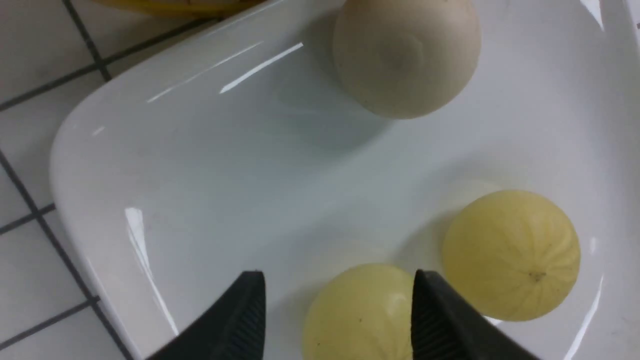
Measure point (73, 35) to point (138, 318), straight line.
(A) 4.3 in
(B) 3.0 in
A
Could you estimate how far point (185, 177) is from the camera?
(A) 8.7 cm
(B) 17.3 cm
B
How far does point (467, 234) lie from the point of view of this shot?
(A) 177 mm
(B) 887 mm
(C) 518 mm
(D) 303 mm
A
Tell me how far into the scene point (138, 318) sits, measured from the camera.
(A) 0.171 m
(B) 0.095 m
A
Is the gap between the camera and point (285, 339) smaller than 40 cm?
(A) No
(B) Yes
B
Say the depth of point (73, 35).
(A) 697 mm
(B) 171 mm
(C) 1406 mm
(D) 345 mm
B
